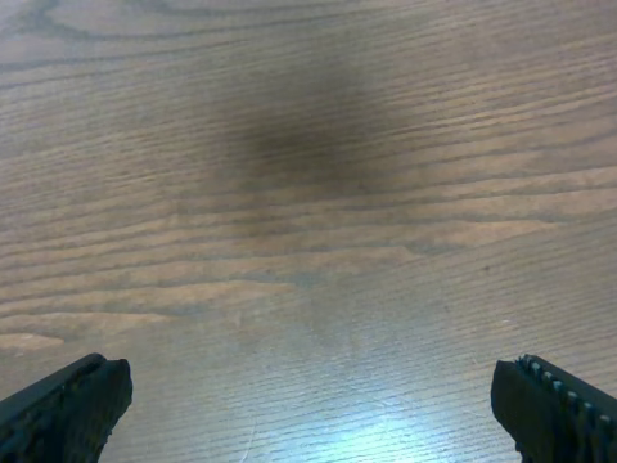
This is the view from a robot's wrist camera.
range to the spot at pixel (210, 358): 27.5 cm.
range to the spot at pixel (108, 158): 30.5 cm.
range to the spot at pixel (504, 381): 9.0 cm.
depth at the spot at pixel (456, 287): 27.5 cm.
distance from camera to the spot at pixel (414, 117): 29.8 cm.
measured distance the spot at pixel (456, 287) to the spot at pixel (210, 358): 16.9 cm.
